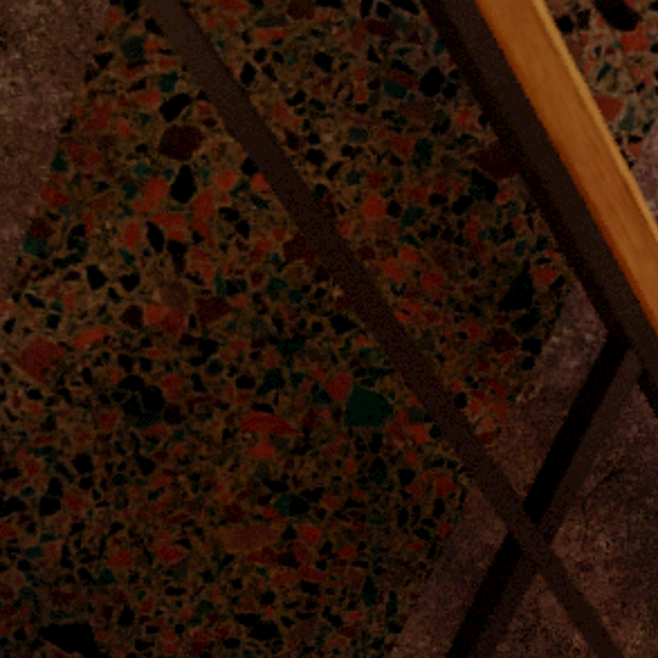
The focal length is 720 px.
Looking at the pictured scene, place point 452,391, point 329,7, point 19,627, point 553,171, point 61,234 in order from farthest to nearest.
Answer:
1. point 19,627
2. point 452,391
3. point 61,234
4. point 329,7
5. point 553,171

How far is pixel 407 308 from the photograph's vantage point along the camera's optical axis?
28.4 inches

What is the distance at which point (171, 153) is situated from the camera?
670mm

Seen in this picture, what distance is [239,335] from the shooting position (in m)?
0.72

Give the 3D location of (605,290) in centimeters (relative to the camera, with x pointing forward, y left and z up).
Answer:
(54, -22, 3)

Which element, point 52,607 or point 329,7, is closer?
point 329,7

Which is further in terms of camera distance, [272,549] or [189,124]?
[272,549]

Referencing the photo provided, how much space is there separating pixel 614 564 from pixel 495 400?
0.26 m

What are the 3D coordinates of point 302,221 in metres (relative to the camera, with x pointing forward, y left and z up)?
(0.51, 0.02, 0.08)

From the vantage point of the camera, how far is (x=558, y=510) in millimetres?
601

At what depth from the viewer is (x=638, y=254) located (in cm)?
51

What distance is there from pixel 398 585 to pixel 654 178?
52 centimetres

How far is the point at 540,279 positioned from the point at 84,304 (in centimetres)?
44

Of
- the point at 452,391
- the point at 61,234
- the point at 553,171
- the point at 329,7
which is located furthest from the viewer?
the point at 452,391

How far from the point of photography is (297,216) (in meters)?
0.51

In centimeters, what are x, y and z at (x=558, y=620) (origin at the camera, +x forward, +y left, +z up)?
(84, -28, -35)

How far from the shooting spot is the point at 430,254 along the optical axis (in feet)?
2.32

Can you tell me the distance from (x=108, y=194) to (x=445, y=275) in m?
0.32

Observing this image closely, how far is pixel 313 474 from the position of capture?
77 cm

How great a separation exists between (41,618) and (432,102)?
25.8 inches

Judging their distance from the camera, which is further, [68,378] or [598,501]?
[598,501]

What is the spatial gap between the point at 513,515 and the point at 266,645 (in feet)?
1.23

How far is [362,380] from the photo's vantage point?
0.74 metres
